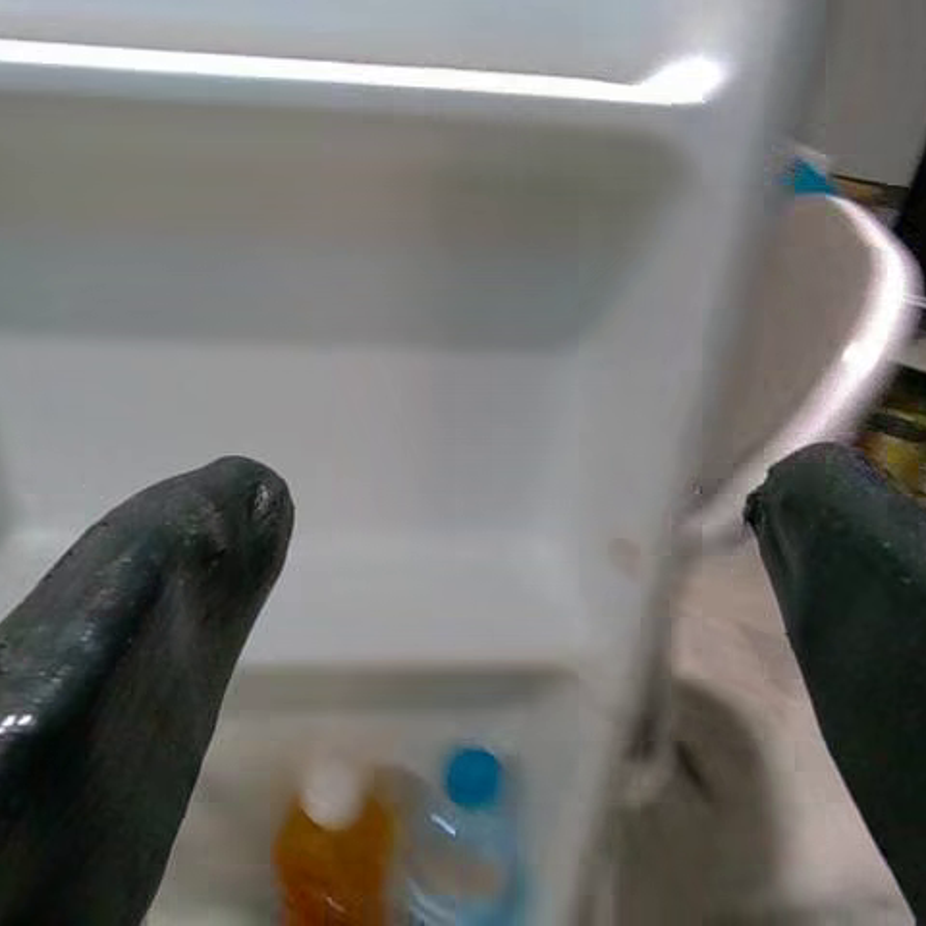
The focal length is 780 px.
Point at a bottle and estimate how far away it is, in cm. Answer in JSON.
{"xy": [332, 853], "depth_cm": 39.6}
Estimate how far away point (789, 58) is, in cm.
19.3
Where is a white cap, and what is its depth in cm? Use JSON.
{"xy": [332, 782], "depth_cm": 39.8}
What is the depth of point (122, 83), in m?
0.208
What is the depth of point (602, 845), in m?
0.346
